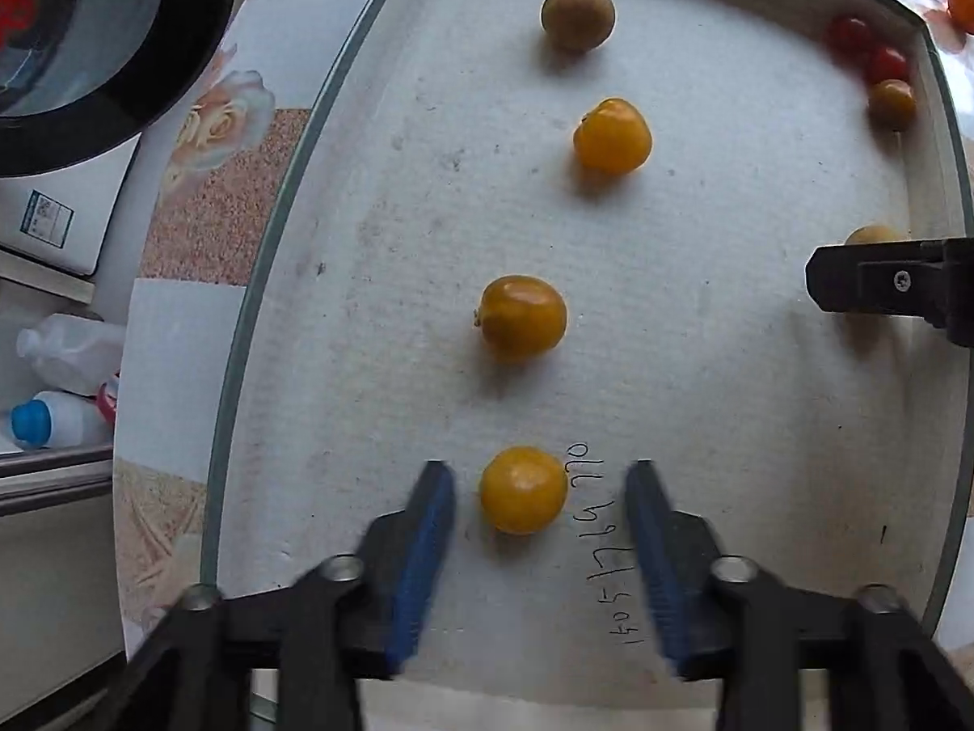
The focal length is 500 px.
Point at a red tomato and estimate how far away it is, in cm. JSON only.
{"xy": [887, 65], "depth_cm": 15.1}
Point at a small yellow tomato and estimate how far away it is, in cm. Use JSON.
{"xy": [523, 484], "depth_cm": 11.3}
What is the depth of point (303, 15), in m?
0.15
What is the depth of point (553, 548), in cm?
12.8
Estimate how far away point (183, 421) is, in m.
0.13
